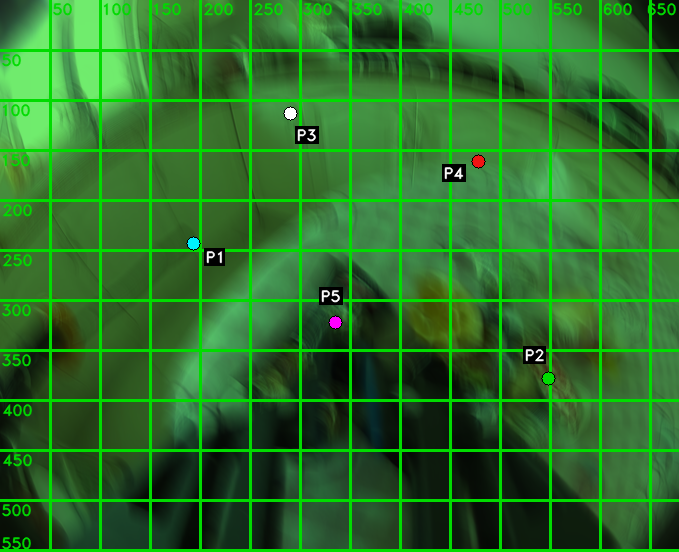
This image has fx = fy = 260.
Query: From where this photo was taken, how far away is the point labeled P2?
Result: ~96 mm
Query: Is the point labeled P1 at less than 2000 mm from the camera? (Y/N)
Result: Y
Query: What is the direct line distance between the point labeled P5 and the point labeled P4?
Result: ~727 mm
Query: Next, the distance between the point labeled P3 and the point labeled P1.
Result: ~705 mm
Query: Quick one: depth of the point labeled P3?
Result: ~798 mm
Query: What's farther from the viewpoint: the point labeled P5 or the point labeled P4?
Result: the point labeled P4
